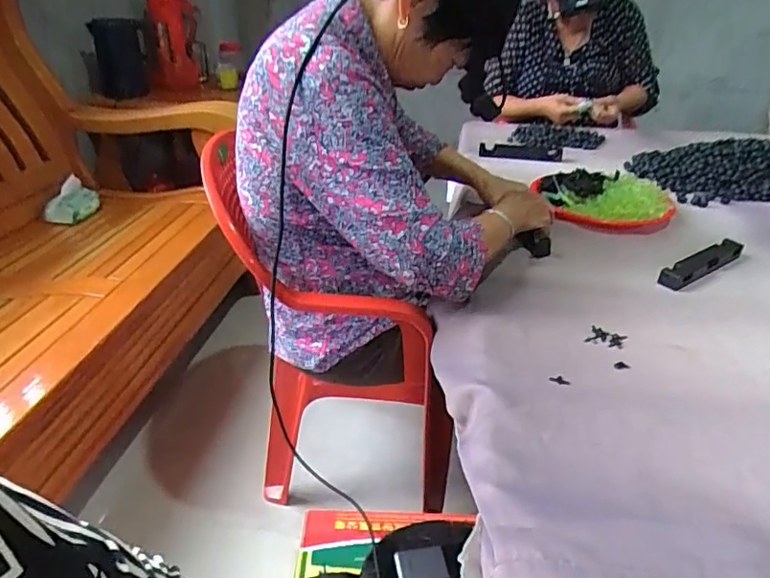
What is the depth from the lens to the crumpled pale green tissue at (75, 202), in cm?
159.0
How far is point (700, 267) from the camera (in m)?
0.812
